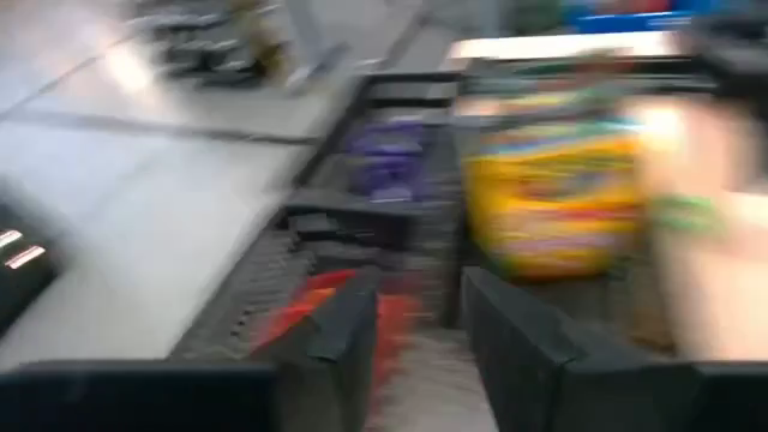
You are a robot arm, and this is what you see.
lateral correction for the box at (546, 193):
Right
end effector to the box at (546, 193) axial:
3.4 in
